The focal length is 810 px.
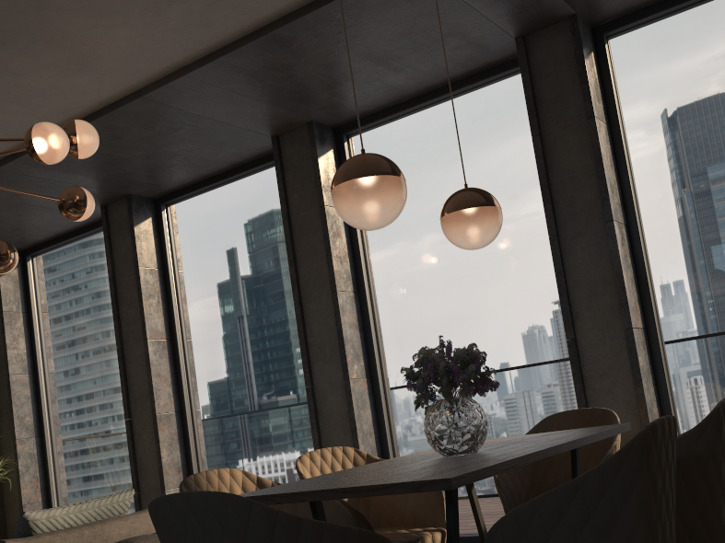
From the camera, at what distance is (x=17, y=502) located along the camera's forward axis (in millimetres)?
7460

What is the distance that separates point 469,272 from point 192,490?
115 inches

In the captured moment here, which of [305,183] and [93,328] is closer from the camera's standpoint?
[305,183]

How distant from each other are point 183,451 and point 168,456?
0.17m

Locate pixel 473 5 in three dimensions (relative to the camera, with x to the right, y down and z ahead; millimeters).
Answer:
(593, -1407, 4411)

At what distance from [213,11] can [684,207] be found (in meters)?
2.73

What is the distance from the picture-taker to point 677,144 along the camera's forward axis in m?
4.58

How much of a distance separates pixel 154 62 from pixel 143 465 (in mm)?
3360

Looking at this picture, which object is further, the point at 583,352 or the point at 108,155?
the point at 108,155

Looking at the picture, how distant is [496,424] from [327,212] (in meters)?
1.83

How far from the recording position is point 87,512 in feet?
10.8

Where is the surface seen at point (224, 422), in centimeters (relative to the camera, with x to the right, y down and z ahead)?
(-110, 120, 641)

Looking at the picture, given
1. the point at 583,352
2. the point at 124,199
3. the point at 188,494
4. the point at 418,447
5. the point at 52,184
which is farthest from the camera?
the point at 124,199

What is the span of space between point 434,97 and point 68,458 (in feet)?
15.6

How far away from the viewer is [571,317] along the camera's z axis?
4.56m

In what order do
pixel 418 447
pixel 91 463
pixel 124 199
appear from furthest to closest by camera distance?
pixel 91 463, pixel 124 199, pixel 418 447

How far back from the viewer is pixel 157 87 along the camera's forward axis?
4.88 meters

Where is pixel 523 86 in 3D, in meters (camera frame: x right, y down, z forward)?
(0.94, -1.07, 4.82)

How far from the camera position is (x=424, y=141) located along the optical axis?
18.1 feet

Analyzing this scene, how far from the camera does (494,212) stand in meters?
3.05

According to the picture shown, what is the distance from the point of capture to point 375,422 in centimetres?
552

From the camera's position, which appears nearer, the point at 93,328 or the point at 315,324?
the point at 315,324

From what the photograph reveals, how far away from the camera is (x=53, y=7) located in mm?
3981
